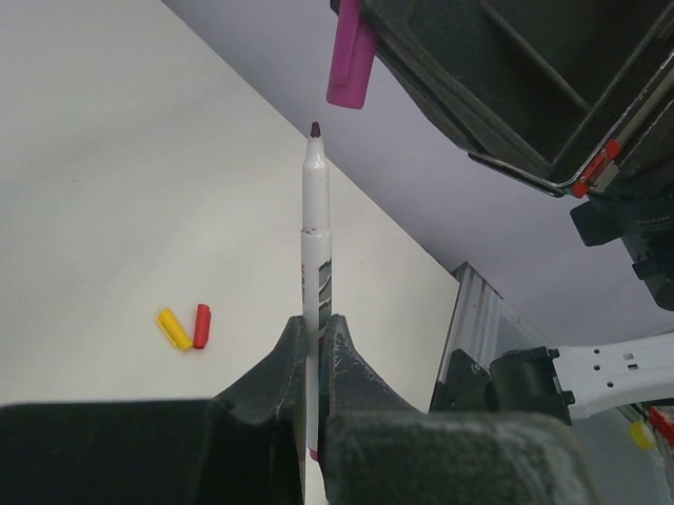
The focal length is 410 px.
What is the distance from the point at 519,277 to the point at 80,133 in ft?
2.18

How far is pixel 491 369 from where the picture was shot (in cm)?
46.6

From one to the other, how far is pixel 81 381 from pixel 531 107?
343 millimetres

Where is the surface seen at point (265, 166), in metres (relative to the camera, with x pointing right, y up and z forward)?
(-0.105, 0.122, 0.560)

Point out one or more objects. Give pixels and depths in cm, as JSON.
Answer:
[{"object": "thin white-grey marker pen", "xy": [314, 227], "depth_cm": 12.7}]

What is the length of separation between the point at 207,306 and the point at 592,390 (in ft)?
1.25

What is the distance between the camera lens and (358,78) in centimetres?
11.0

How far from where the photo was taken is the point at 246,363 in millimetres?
395

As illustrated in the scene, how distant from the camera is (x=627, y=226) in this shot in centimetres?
21.1

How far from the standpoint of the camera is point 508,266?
703mm

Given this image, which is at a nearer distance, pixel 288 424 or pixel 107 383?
pixel 288 424

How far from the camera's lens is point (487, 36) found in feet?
0.37

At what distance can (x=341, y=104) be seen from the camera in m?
0.12

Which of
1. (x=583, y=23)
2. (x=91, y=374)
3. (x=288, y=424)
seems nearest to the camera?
(x=288, y=424)

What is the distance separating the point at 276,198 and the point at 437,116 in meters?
0.41

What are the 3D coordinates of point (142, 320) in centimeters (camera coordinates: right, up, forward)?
(-17.5, -5.6, 35.7)

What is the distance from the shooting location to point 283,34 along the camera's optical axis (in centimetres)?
61.9

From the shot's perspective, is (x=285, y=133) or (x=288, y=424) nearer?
(x=288, y=424)
